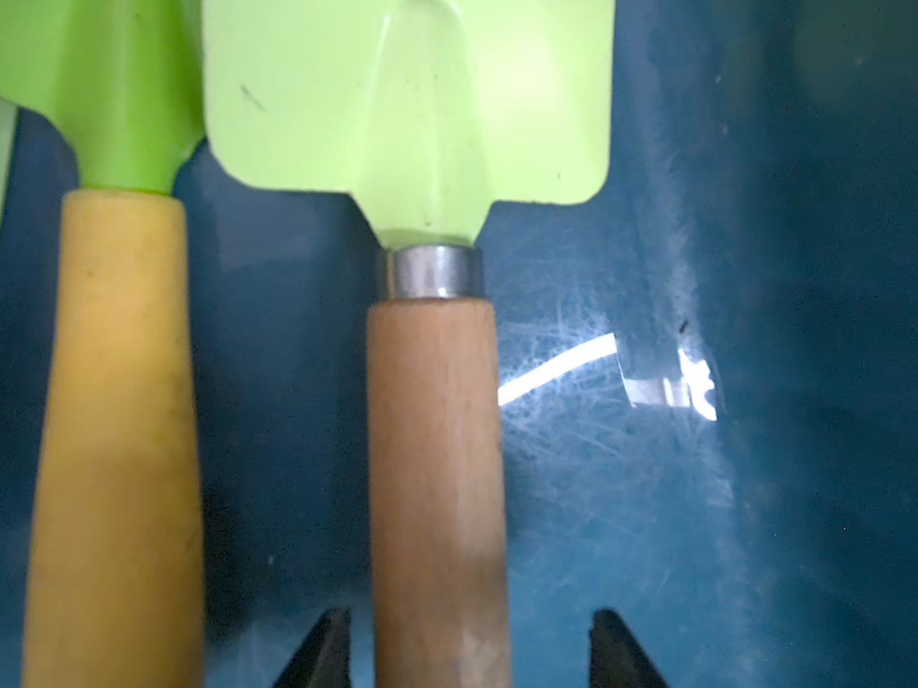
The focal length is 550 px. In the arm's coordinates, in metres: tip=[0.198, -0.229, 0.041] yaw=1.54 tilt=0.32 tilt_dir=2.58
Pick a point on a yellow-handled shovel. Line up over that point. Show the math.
Yellow-handled shovel: at (107, 483)
Spot straight below the gripper: (480, 591)
Gap right in the image ≈ -0.055 m
Gap up in the image ≈ 0.025 m
Image right, in the arm's axes = (cos(yaw), sin(yaw)) = (cos(1.54), sin(1.54)) = (0.031, 1.000)
Image up, in the arm's axes = (-sin(yaw), cos(yaw)) = (-1.000, 0.031)
Move = gap right × image right + gap up × image up = -0.055 × (0.031, 1.000) + 0.025 × (-1.000, 0.031) = (-0.027, -0.054) m
Target = tip + move = (0.198, -0.229) + (-0.027, -0.054) = (0.171, -0.283) m
Distance to move = √((-0.027)² + (-0.054)²) = 0.060 m
Already lined up (within 0.02 m)? 0.060 ≥ 0.02, so no
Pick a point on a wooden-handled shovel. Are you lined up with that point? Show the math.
Wooden-handled shovel: at (436, 469)
Spot straight below the gripper: (480, 591)
Gap right in the image ≈ -0.008 m
Gap up in the image ≈ 0.023 m
Image right, in the arm's axes = (cos(yaw), sin(yaw)) = (cos(1.54), sin(1.54)) = (0.031, 1.000)
Image up, in the arm's axes = (-sin(yaw), cos(yaw)) = (-1.000, 0.031)
Move = gap right × image right + gap up × image up = -0.008 × (0.031, 1.000) + 0.023 × (-1.000, 0.031) = (-0.023, -0.007) m
Target = tip + move = (0.198, -0.229) + (-0.023, -0.007) = (0.175, -0.236) m
Distance to move = √((-0.023)² + (-0.007)²) = 0.024 m
Lined up (within 0.02 m)? 0.024 ≥ 0.02, so no
